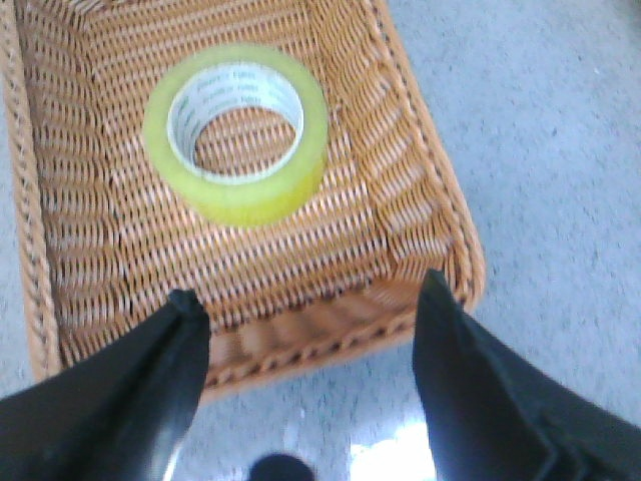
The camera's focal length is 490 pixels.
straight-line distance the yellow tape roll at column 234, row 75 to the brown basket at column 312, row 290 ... 14.7 centimetres
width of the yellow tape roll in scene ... 11.1 centimetres
